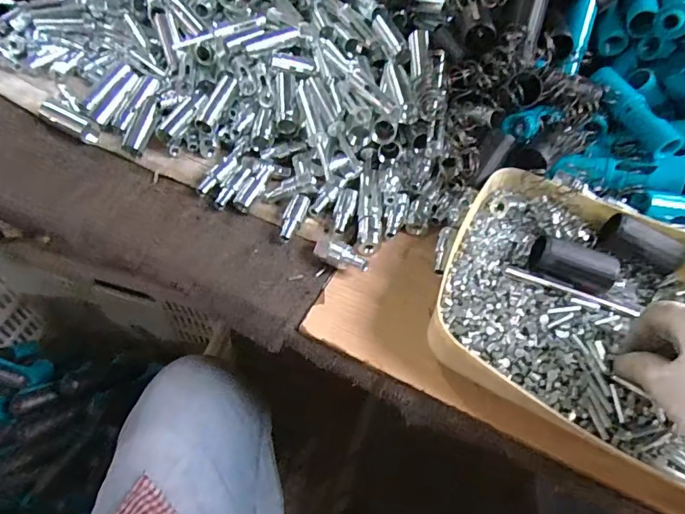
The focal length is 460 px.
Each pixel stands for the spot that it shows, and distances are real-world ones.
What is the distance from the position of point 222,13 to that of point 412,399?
601 millimetres

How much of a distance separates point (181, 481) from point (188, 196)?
27.4cm

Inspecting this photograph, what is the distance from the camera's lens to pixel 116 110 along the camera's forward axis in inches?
19.97

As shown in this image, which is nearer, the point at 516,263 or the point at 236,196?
the point at 516,263

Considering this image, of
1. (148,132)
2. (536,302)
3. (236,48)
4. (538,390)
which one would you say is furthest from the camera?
(236,48)

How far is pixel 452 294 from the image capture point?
350 mm

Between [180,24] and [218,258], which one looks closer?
[218,258]

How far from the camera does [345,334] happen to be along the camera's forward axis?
0.37 meters

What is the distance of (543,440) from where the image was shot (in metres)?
0.34

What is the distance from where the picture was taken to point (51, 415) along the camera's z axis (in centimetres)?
61.9

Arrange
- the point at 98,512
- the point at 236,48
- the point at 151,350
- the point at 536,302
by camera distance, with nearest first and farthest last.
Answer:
1. the point at 536,302
2. the point at 98,512
3. the point at 236,48
4. the point at 151,350

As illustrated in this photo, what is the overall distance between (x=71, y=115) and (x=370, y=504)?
74.9cm

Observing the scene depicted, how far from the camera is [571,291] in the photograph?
1.230 feet

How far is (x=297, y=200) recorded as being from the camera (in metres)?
0.45

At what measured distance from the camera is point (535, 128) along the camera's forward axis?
1.442 ft

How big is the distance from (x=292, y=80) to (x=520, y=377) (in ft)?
1.26

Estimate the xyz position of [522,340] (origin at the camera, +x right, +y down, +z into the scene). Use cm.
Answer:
(13.3, 6.1, 33.7)

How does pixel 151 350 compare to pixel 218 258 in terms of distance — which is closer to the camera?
pixel 218 258

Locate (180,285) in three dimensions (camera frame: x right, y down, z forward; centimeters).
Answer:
(-14.5, 2.6, 40.9)

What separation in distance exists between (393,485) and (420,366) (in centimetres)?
55.0

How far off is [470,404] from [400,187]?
21.8 cm

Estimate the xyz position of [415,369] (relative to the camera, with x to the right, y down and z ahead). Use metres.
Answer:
(0.058, 0.089, 0.360)

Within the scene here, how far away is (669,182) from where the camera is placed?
44.3cm
